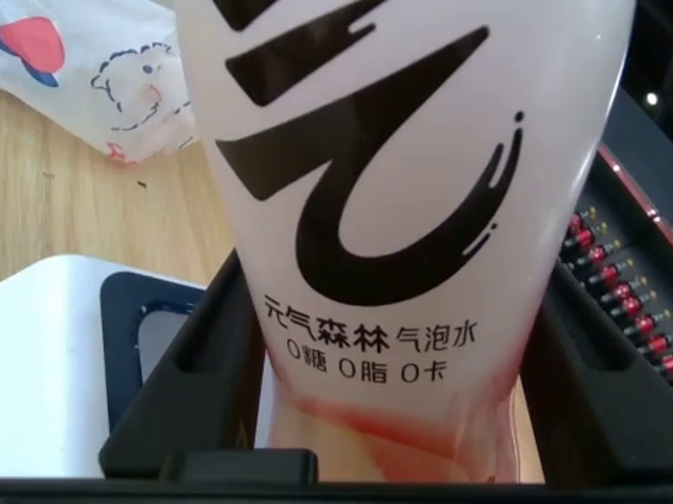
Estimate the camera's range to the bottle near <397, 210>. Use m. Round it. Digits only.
0.06
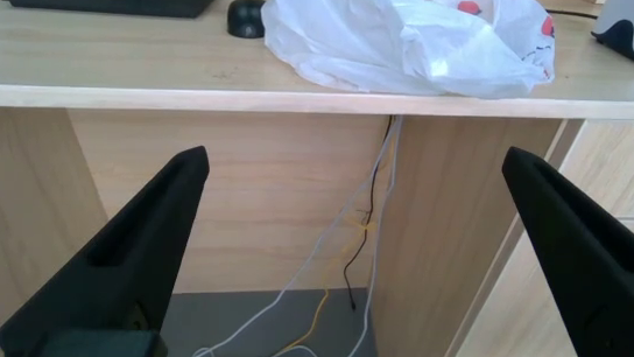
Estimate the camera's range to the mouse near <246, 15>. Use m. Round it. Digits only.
0.42
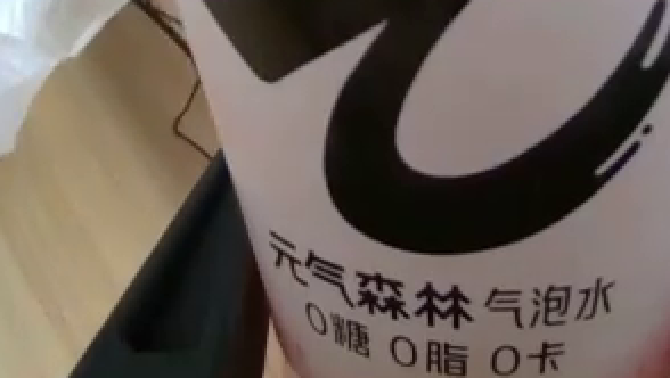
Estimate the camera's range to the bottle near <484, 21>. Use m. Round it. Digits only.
0.06
